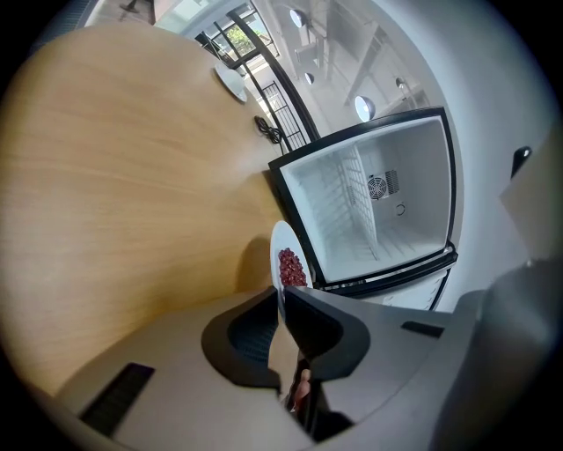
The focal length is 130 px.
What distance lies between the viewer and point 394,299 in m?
0.311

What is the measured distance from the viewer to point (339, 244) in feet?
1.695

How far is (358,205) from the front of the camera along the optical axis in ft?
1.501

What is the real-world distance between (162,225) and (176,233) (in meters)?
0.015

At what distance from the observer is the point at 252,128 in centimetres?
34.5

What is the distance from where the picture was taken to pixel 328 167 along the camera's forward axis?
0.425 metres

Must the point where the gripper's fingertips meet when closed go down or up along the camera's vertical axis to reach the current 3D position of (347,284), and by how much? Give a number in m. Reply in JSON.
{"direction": "down", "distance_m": 0.139}

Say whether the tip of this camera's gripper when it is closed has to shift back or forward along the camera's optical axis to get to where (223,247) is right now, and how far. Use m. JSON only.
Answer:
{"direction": "forward", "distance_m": 0.041}

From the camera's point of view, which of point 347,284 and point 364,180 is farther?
point 347,284

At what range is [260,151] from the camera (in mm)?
347

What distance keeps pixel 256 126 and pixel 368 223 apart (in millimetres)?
463

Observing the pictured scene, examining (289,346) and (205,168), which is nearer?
(205,168)

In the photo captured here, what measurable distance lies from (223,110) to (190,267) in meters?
0.306

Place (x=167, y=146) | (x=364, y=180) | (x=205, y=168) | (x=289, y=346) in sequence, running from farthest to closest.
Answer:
(x=364, y=180) → (x=289, y=346) → (x=205, y=168) → (x=167, y=146)

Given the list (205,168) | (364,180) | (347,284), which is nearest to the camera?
(205,168)

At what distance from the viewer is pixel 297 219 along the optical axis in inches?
13.00

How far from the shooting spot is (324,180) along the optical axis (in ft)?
1.469

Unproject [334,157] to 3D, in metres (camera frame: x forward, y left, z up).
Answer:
(0.403, -0.188, 0.220)

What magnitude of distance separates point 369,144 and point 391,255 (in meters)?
0.370

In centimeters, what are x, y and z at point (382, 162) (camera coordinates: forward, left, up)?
(37.2, -35.9, 21.0)

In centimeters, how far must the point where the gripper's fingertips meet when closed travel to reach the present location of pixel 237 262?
8.2

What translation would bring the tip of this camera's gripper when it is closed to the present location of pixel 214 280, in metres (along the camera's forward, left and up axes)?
(0.016, 0.075, -0.007)

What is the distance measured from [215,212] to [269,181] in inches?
8.46

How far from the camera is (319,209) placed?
0.497m

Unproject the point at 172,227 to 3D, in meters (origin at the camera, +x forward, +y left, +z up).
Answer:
(0.102, 0.095, -0.004)

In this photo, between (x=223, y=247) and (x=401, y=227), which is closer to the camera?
(x=223, y=247)
